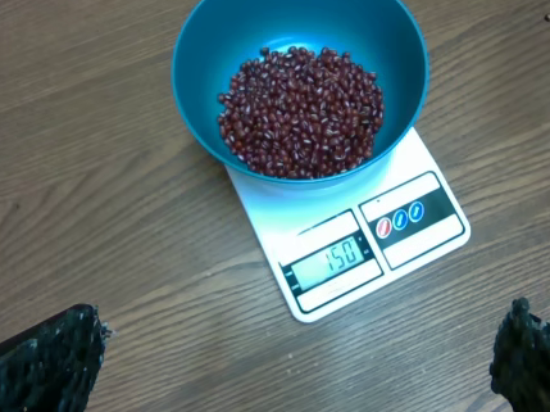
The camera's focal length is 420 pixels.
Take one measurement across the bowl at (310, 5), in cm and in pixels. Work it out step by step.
Real size ≈ 16.7 cm
Edges: (172, 73), (428, 73)
Apparent size = 428 - 172 = 256 px
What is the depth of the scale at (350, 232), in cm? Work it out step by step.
Real size ≈ 15.3 cm
Edges: (262, 249), (434, 163)
Apparent size = √((434 - 262)² + (249 - 163)²) = 192 px
Distance = focal length × real size / apparent size = 420 × 15.3 / 192 = 33.5 cm
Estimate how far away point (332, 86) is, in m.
0.323
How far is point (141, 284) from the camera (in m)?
0.327
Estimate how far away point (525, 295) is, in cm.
32.2
